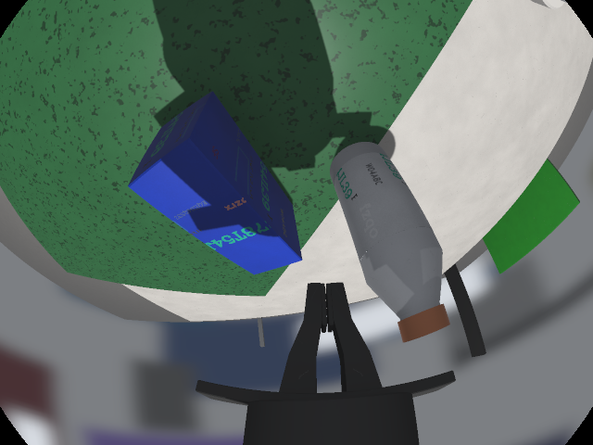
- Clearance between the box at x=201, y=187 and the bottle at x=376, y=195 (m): 0.043
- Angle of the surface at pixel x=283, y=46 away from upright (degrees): 90
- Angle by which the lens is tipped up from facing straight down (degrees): 54
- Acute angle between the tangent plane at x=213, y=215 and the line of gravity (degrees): 90
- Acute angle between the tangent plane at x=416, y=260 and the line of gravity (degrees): 26
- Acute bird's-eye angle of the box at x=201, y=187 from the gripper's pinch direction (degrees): 71
